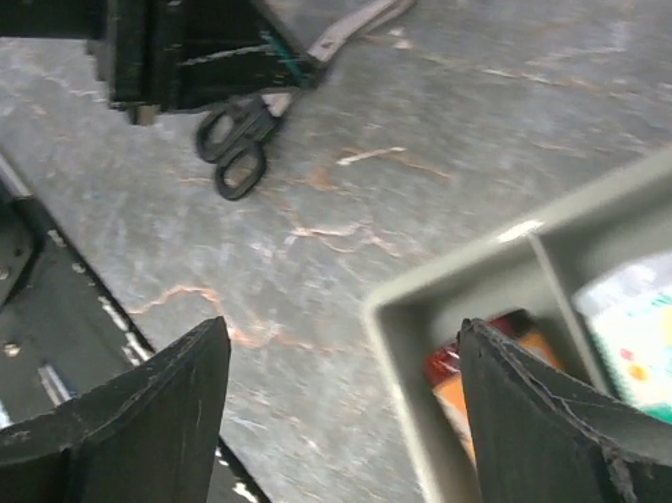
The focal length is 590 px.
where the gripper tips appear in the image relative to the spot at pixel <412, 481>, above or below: Above.
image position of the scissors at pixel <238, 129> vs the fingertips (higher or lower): Higher.
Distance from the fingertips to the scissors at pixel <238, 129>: 7.7 inches.
